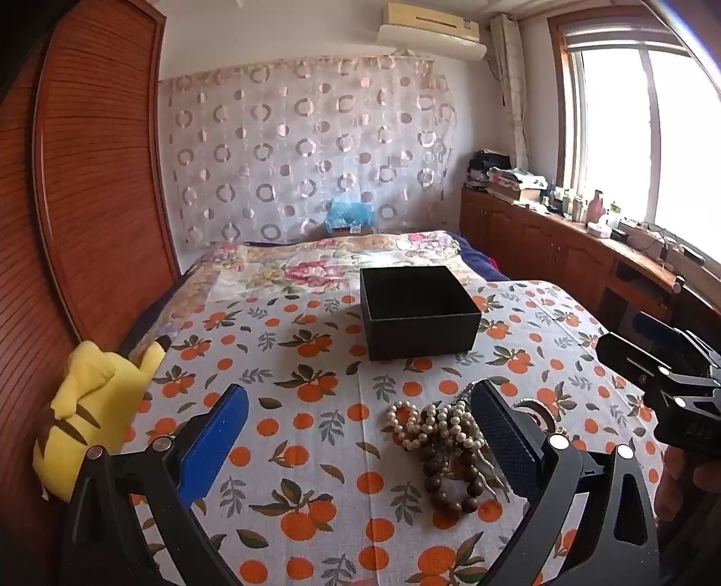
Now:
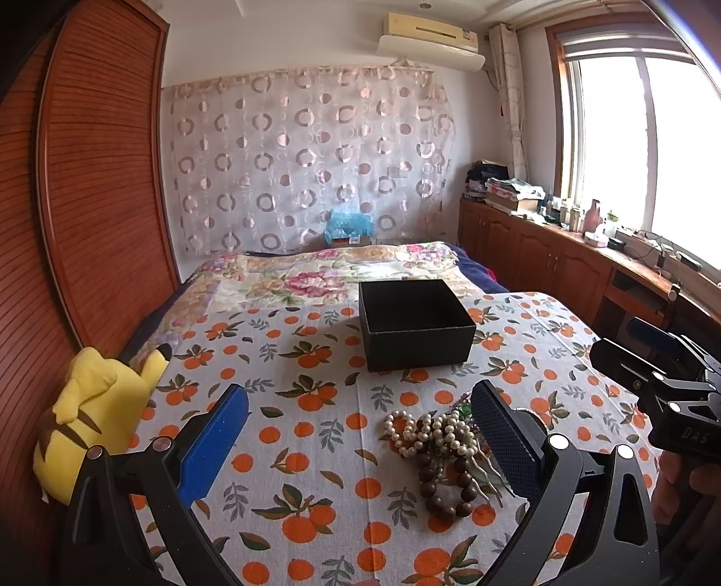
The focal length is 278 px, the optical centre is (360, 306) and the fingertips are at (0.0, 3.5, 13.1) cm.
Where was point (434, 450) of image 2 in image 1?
[439, 442]
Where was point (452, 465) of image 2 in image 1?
[457, 458]
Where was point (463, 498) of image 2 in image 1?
[469, 493]
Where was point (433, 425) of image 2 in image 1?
[438, 417]
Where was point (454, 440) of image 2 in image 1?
[460, 432]
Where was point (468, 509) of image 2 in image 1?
[475, 504]
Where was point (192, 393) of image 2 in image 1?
[189, 385]
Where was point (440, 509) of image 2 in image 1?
[445, 504]
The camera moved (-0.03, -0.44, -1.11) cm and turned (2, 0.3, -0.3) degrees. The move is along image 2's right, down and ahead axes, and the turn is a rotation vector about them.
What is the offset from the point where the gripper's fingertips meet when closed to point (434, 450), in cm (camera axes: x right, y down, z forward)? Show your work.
In image 1: (439, 442)
Lens distortion: too large to triangulate
Estimated depth: about 21.3 cm
Right of the camera: about 6.5 cm
Down from the camera: about 12.5 cm
Offset = (right, down, depth) - fingertips = (6.5, 12.5, 21.3) - (0.0, 3.5, 13.1) = (6.5, 9.0, 8.2) cm
Between the fingers? no
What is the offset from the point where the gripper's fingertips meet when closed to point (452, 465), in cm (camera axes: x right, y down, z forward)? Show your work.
In image 1: (457, 458)
Lens distortion: too large to triangulate
Estimated depth: about 20.7 cm
Right of the camera: about 8.2 cm
Down from the camera: about 14.0 cm
Offset = (right, down, depth) - fingertips = (8.2, 14.0, 20.7) - (0.0, 3.5, 13.1) = (8.2, 10.5, 7.6) cm
Between the fingers? no
